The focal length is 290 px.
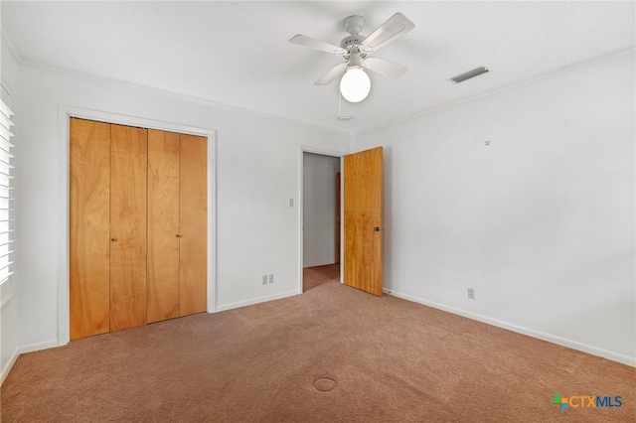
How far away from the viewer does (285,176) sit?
395 cm

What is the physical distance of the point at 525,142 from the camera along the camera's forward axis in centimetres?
279

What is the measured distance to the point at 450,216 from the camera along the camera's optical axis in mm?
3402

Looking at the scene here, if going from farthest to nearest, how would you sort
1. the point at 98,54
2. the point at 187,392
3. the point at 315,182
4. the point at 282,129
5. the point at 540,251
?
the point at 315,182, the point at 282,129, the point at 540,251, the point at 98,54, the point at 187,392

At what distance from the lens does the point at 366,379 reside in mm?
2055

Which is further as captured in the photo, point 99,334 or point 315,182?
point 315,182

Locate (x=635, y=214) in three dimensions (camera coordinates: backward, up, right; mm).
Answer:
(-2234, -27, 2465)

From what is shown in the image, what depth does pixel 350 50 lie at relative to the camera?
195 cm

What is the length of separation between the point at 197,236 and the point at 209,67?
1791 millimetres

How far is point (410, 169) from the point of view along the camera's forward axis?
3826 millimetres

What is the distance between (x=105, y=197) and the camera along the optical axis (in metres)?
2.77

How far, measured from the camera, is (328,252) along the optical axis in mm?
6324

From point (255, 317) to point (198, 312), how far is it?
69cm

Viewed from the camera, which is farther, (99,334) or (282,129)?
(282,129)

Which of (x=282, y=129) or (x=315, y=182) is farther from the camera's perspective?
(x=315, y=182)

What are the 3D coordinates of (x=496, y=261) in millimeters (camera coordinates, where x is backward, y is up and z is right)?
(-3004, -524, 1862)

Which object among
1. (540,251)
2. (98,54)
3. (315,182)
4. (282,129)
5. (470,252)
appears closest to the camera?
(98,54)

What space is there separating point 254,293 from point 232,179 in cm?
147

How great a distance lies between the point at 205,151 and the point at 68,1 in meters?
1.71

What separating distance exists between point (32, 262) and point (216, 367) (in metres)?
1.81

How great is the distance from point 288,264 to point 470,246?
2281 mm

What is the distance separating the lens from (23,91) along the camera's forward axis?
2402mm

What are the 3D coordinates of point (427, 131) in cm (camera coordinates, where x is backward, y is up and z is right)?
(-362, 101, 138)
